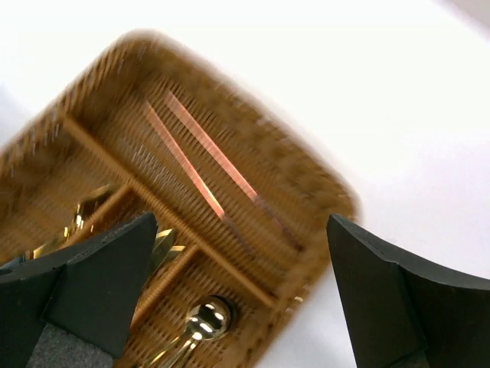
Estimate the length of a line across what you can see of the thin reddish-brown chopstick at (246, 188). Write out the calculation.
True span ≈ 22.3 cm
Opposite edges: (166, 95), (298, 249)
Span in pixels = sqrt((298 - 166)^2 + (249 - 95)^2) = 203 px
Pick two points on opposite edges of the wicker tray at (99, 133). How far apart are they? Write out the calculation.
True span ≈ 29.0 cm
Opposite edges: (46, 109), (286, 323)
Span in pixels = sqrt((286 - 46)^2 + (323 - 109)^2) = 322 px
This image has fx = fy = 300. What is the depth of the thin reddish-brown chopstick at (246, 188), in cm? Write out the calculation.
Distance from the camera = focal length * true span / span in pixels = 300 * 22.3 / 203 = 33.0 cm
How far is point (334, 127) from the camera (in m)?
0.351
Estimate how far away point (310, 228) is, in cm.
31.8
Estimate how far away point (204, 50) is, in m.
0.359
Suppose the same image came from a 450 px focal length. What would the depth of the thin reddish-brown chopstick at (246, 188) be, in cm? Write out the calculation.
Distance from the camera = focal length * true span / span in pixels = 450 * 22.3 / 203 = 49.4 cm
